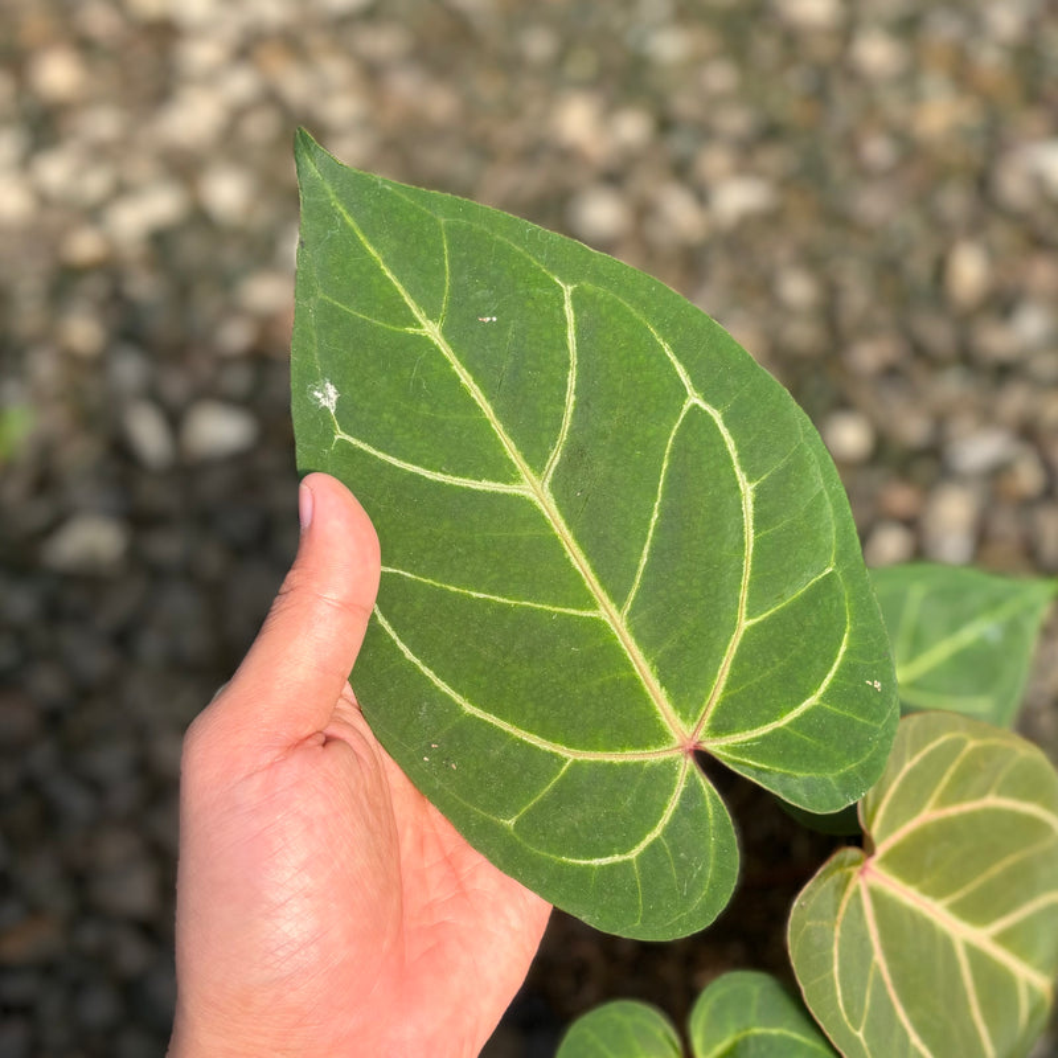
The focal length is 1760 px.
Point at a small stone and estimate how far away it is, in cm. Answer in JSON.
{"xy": [86, 545], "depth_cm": 62.9}
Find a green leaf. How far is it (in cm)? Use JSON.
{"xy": [582, 550], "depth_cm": 40.5}
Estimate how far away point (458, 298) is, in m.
0.39
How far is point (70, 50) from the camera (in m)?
0.70
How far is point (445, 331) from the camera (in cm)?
39.4
